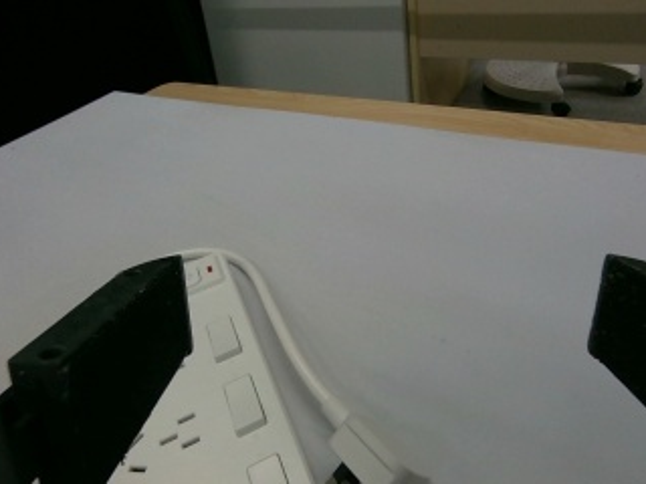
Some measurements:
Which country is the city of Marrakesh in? Marrakesh is in Morocco.
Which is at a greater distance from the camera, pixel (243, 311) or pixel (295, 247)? pixel (295, 247)
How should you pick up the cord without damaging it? Grip the plug end gently, without yanking.
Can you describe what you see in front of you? I see a white power strip with switches and a white cord lying on a pale tabletop, between the two dark fingers of my gripper. Behind the table are pale panels, and part of a white base on casters is visible on the floor.
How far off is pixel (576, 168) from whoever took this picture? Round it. about 13 in
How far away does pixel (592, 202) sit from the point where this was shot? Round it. about 12 in
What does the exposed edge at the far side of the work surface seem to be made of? It seems to be made of light-coloured wood.
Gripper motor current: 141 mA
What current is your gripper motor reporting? My gripper motor is reporting a current of 141 mA.
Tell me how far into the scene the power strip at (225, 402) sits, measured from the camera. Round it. about 8 in
